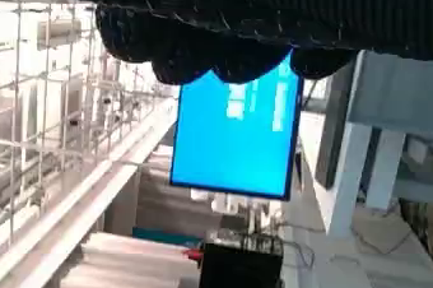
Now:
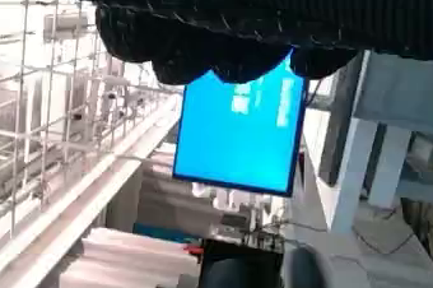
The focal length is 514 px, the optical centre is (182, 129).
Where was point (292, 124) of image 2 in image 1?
[287, 126]
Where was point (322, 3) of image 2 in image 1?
on the gripper
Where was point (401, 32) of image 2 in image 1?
on the gripper
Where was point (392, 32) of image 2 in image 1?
on the gripper
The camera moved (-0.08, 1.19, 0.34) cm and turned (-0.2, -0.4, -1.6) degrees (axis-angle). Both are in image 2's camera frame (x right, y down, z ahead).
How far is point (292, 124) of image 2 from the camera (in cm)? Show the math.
Same point in image 1: (287, 126)
Lens distortion: small
With the camera's turn undone = (287, 126) rotated by (0.2, 0.4, 1.6) degrees = (291, 127)
Parallax in y = 127 − 124 = 3 px, too small to triangulate
Depth ≈ 90.6 cm
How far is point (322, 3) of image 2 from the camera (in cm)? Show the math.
Same point in image 1: it moves with the camera, so can't triangulate
Depth ≈ 6.1 cm
